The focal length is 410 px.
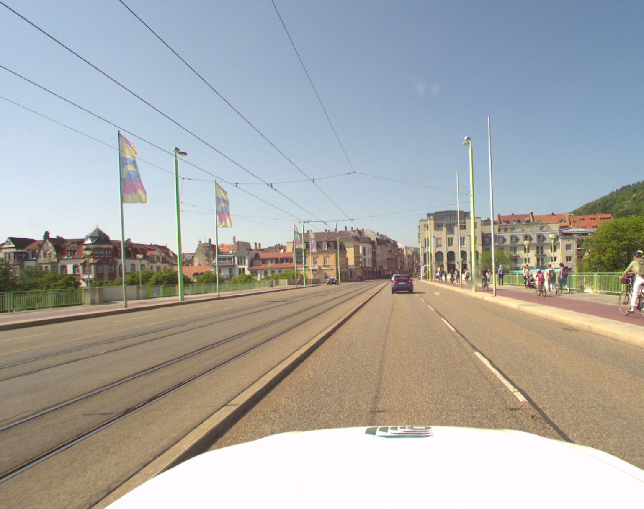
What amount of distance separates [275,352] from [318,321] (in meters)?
5.20

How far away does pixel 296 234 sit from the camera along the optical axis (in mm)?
63846

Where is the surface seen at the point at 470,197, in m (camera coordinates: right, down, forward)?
(10.54, -3.98, 27.31)

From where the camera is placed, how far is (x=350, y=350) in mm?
8087

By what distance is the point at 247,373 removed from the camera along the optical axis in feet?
20.3

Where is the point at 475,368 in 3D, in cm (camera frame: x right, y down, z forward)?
(242, 176, 599)

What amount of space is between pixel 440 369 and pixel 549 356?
2.19 m

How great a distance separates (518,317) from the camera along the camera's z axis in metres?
12.4

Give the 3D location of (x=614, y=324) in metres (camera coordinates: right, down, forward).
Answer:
(6.98, 1.63, 8.59)

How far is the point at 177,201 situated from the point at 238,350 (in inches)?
984

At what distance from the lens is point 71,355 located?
9.11 meters

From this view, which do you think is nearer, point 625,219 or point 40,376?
point 40,376

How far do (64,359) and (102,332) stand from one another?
19.5ft

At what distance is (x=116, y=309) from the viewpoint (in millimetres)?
24447

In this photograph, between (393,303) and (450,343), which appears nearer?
(450,343)

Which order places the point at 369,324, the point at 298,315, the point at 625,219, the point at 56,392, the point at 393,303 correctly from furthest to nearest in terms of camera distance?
the point at 625,219, the point at 393,303, the point at 298,315, the point at 369,324, the point at 56,392

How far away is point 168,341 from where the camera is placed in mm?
10264

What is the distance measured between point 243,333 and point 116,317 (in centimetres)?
1304

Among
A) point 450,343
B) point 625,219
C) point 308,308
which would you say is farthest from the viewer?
point 625,219

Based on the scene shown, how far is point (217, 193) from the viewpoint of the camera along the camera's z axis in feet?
123

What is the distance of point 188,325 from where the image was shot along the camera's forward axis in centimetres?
1401

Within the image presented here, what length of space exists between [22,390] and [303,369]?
3.72 m
